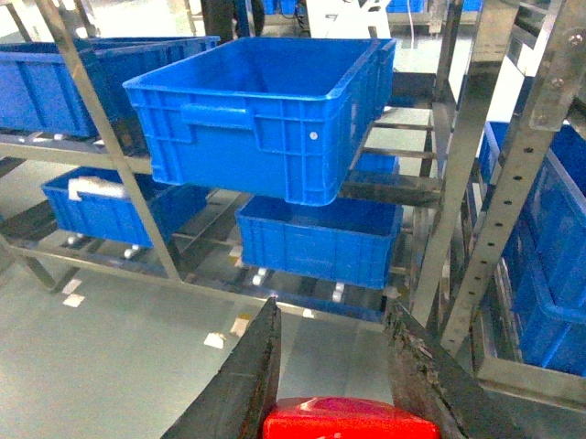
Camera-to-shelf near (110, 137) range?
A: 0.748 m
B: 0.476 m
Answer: A
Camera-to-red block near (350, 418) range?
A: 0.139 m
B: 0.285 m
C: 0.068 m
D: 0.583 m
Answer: C
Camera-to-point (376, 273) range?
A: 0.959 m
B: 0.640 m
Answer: A
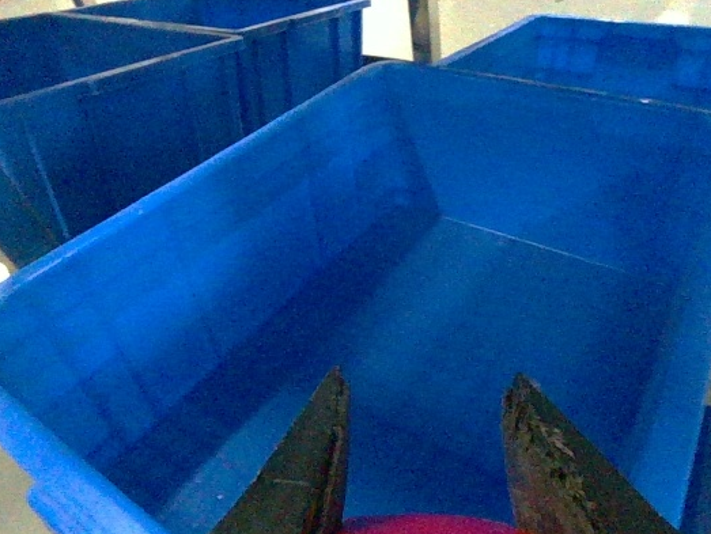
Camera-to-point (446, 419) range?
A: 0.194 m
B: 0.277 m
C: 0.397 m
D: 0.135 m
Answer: C
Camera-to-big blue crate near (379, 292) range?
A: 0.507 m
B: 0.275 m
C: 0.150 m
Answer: A
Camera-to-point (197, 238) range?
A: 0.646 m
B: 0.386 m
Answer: B
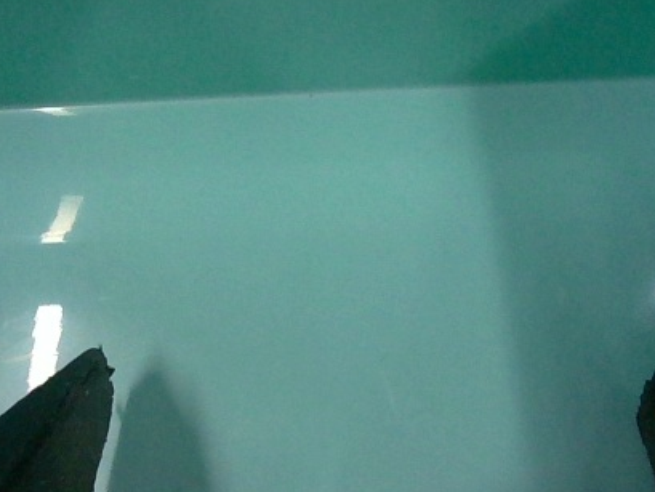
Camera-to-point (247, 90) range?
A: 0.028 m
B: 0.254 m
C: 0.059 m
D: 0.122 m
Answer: D
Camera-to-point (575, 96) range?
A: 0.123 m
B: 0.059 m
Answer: A
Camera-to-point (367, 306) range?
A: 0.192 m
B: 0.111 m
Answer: B
